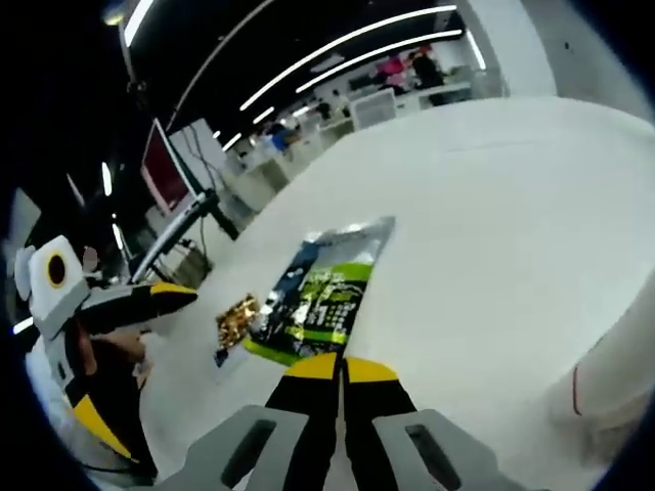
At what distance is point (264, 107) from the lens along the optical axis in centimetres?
363.6

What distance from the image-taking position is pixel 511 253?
0.390ft

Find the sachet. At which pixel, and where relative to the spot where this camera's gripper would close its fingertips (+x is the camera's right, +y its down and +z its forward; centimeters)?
[317, 292], offset (-3.1, -2.4, 5.8)

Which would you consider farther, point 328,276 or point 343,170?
point 343,170

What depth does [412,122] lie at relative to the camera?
562 millimetres

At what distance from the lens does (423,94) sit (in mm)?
1606

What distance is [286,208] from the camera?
433mm

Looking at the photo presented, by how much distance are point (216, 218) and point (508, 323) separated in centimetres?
72.0

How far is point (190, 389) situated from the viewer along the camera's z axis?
0.17 m

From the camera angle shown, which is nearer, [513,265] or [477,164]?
[513,265]

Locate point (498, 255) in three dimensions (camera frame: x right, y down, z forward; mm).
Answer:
(112, 0, 124)

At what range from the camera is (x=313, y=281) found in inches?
7.86

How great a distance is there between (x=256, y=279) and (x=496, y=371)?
26.9 cm

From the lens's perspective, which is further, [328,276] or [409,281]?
[328,276]

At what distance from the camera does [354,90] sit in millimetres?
3330

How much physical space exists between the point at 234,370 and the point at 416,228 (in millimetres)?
213

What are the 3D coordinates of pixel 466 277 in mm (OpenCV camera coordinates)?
(84, 15, 127)

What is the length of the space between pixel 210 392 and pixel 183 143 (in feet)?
14.68
